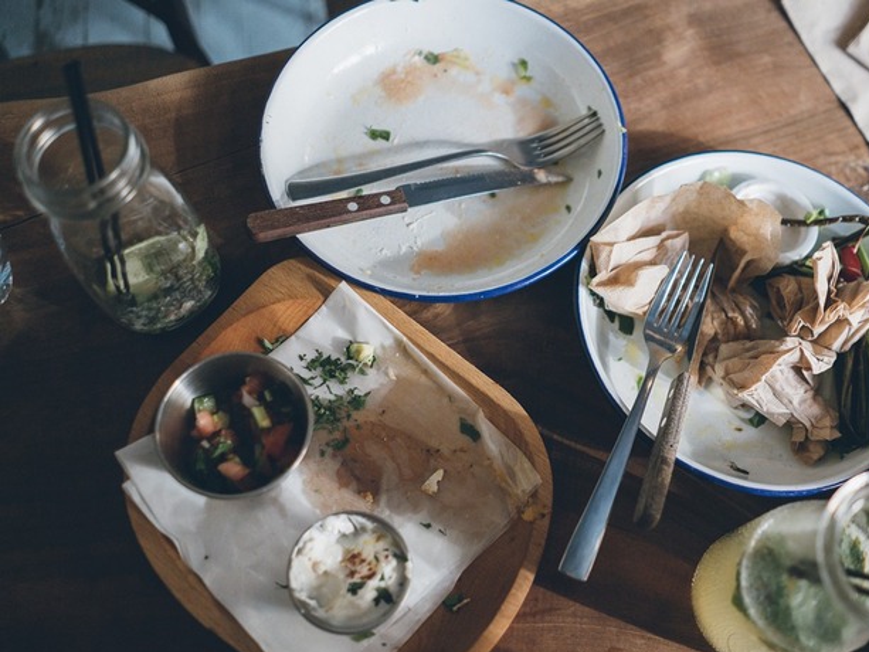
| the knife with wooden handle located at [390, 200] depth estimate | 724 mm. |
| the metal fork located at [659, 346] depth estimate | 709 mm. |
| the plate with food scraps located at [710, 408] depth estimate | 732 mm. |
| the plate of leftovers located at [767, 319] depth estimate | 755 mm. |
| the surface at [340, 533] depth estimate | 646 mm. |
